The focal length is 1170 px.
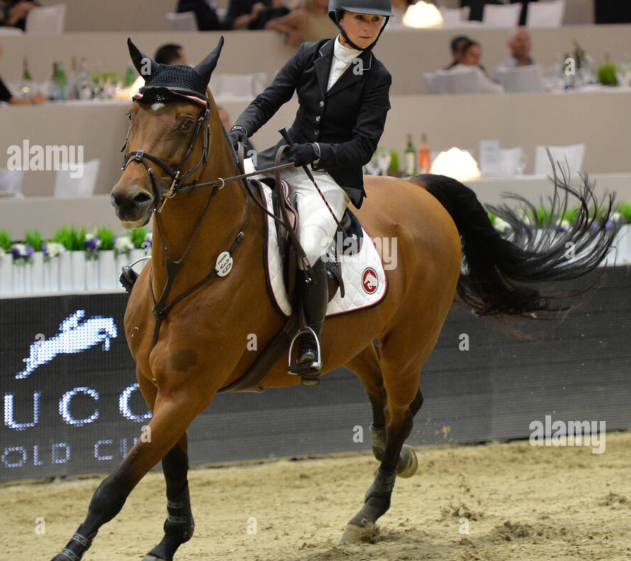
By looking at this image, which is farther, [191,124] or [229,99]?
[229,99]

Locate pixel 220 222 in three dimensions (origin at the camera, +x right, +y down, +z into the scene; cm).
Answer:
(-39, -24, 491)

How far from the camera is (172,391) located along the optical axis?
4836mm

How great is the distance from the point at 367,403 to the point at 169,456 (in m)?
2.89

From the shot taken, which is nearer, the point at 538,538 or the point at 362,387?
the point at 538,538

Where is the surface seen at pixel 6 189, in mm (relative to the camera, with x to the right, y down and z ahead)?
(-2568, -756, 9870)

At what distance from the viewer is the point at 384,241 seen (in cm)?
595

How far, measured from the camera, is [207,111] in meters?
4.60

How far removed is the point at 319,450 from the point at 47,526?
2065mm

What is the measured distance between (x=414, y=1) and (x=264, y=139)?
5523 millimetres

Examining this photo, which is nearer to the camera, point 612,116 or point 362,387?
point 362,387

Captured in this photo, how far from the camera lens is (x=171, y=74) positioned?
4.46 meters

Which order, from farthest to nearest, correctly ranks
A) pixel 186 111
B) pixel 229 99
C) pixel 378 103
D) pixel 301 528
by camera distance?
1. pixel 229 99
2. pixel 301 528
3. pixel 378 103
4. pixel 186 111

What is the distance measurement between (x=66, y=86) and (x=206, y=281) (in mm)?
7026

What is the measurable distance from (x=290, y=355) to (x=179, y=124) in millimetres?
1309

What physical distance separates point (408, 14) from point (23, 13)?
14.3 feet

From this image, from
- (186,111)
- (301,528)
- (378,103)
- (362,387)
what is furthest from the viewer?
(362,387)

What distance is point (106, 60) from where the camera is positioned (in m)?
12.8

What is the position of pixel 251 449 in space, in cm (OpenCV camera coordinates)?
(-42, 112, 779)

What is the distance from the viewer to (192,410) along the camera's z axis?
15.9 ft

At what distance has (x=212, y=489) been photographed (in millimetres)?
7247

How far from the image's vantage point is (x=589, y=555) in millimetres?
5514

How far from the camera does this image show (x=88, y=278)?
7594 millimetres
